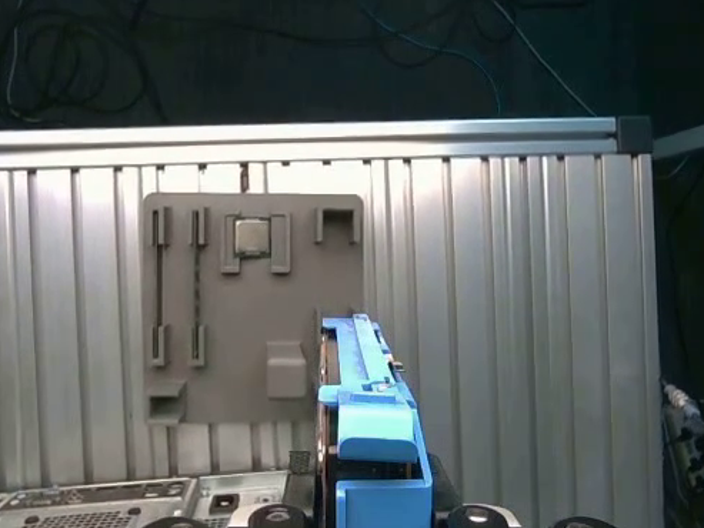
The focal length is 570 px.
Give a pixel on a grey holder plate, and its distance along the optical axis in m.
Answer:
[252, 310], 0.534 m

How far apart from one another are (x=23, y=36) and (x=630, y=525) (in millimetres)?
1539

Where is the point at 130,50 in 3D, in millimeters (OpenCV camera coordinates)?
(-537, -518, 1340)

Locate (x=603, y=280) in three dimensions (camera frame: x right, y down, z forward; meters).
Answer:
(0.257, 0.017, 0.583)

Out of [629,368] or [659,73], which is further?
[659,73]

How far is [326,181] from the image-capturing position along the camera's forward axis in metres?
0.552

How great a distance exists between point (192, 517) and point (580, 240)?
0.452 m

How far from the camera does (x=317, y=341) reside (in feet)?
1.719

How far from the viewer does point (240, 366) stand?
53.4cm

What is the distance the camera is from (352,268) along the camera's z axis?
545 millimetres

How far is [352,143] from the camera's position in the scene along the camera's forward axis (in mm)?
556

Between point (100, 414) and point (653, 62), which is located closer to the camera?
point (100, 414)

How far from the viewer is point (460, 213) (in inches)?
22.34

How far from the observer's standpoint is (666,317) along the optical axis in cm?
149.7

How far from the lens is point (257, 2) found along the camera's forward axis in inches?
53.84

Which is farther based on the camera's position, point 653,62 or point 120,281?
point 653,62

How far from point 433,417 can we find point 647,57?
1348 mm

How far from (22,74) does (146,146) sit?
1.047m

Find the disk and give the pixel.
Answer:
(363,381)
